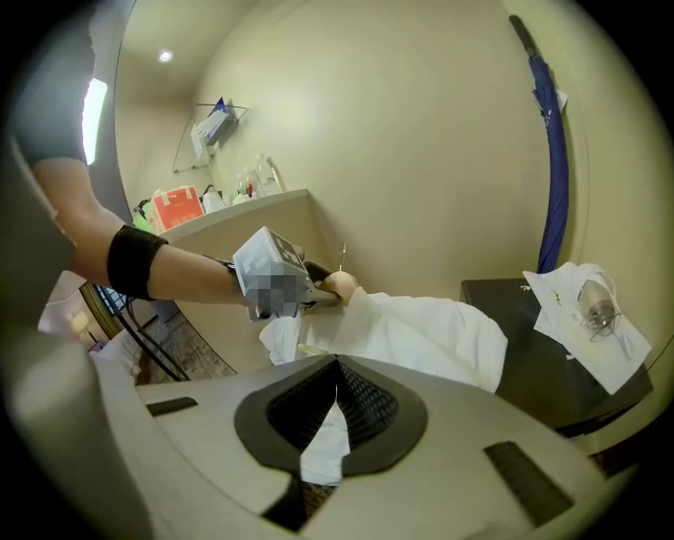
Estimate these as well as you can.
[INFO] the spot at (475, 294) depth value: 31.7 centimetres
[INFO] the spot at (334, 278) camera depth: 31.7 centimetres
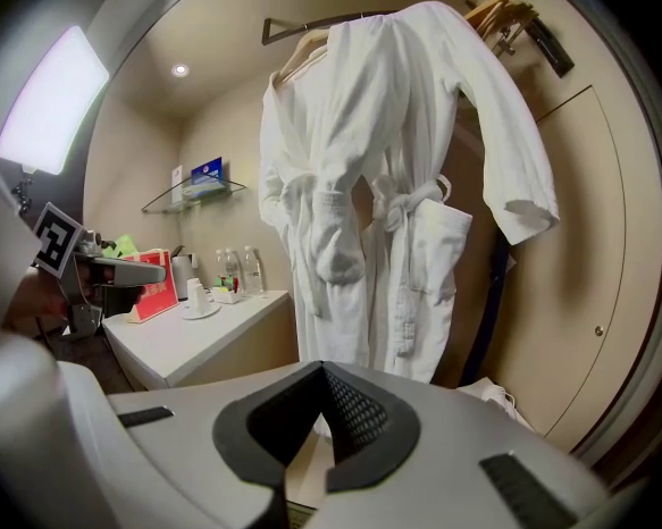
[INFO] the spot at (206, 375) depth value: 30.0 centimetres
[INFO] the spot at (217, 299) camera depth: 59.8 centimetres
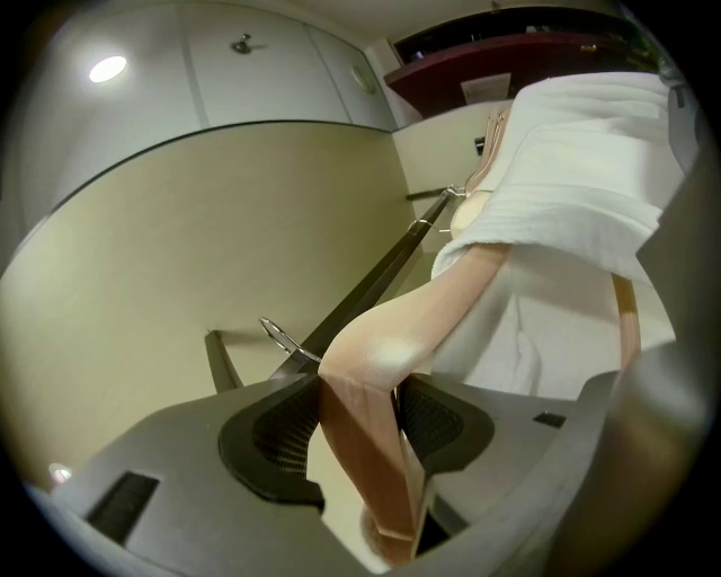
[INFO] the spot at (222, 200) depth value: 20.4 centimetres
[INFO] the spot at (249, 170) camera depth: 22.4 centimetres
